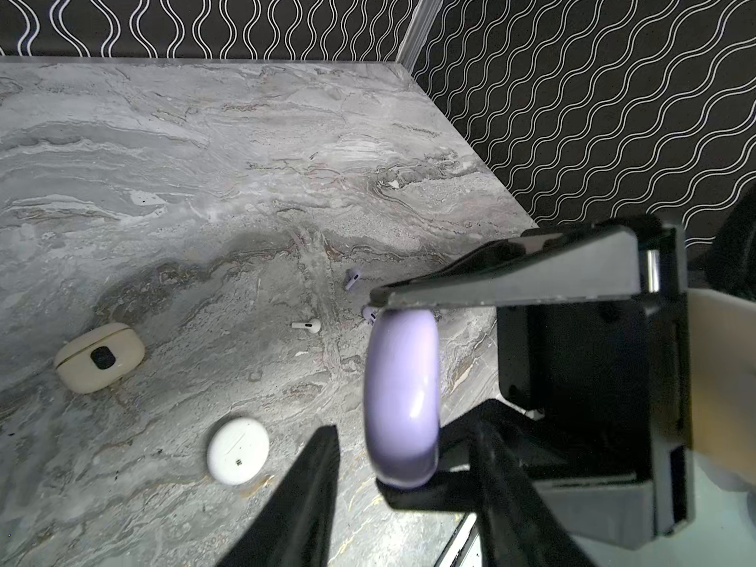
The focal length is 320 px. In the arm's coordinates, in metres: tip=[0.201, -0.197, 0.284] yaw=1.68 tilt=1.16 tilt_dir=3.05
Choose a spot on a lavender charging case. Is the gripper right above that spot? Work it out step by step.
Lavender charging case: pixel (403, 389)
Spot straight below the gripper: (404, 446)
Gap right in the image: about -0.008 m
Gap up in the image: about 0.010 m
Image right, in the arm's axes = (cos(yaw), sin(yaw)) = (cos(1.68), sin(1.68)) = (-0.109, 0.994)
Image up, in the arm's axes = (-sin(yaw), cos(yaw)) = (-0.994, -0.109)
Move = gap right * image right + gap up * image up = -0.008 * (-0.109, 0.994) + 0.010 * (-0.994, -0.109) = (-0.009, -0.009) m
Goal = tip + move = (0.201, -0.197) + (-0.009, -0.009) = (0.192, -0.206) m
Distance to move = sqrt((-0.009)^2 + (-0.009)^2) = 0.013 m
Lined up (within 0.02 m)? 0.013 < 0.02, so yes
